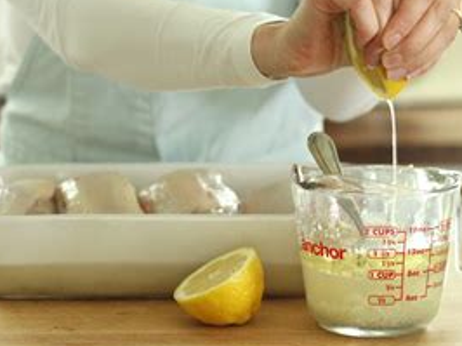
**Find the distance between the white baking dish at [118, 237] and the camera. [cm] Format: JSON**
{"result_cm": 154.2}

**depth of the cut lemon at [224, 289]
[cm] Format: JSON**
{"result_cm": 148.3}

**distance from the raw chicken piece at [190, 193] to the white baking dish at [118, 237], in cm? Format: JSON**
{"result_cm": 8.2}

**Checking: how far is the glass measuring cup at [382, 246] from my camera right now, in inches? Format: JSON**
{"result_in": 57.4}

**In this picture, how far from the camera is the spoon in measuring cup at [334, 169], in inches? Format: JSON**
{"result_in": 60.6}

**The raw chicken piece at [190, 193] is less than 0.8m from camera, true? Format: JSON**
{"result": false}

